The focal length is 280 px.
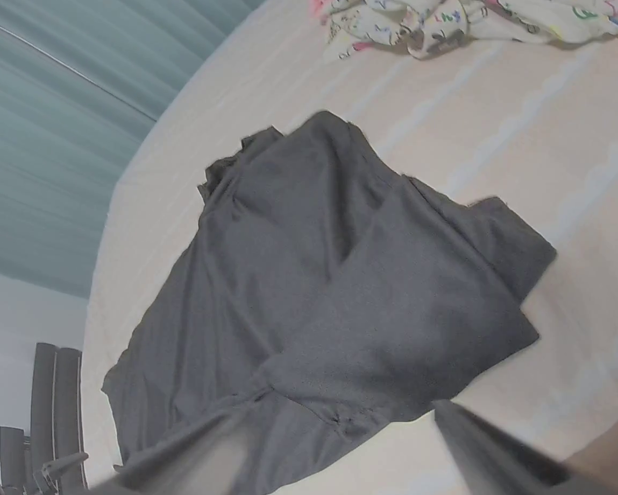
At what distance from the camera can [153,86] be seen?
4.214 ft

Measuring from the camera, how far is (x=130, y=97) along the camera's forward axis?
1275mm

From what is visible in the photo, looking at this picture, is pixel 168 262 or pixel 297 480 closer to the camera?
pixel 297 480

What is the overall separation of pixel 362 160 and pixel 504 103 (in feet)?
0.423

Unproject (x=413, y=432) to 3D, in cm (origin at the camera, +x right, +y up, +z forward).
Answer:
(6.0, -10.9, 13.7)

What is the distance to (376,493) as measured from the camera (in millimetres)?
134

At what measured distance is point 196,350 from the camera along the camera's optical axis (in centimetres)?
29.0

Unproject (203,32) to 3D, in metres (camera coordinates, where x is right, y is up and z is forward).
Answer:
(-0.550, 1.085, 1.185)

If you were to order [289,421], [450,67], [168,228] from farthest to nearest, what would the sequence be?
1. [168,228]
2. [450,67]
3. [289,421]

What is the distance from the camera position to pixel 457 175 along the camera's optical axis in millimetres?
186

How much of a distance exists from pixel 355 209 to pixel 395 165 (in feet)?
0.173

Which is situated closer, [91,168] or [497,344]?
[497,344]

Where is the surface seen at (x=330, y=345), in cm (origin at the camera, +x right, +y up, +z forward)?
(1.4, -6.5, 17.9)

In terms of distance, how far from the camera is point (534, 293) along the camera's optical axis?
0.414ft

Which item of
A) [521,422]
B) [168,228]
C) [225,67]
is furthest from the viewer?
[225,67]

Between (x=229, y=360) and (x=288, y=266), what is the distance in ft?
0.350

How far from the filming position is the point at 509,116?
17.4 centimetres

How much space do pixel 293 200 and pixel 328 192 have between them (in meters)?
0.047

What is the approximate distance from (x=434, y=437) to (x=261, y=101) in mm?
503

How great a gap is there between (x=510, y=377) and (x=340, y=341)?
10.5 centimetres

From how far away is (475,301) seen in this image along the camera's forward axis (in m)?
0.137

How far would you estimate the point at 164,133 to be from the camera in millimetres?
870

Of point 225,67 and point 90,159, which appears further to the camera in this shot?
point 90,159
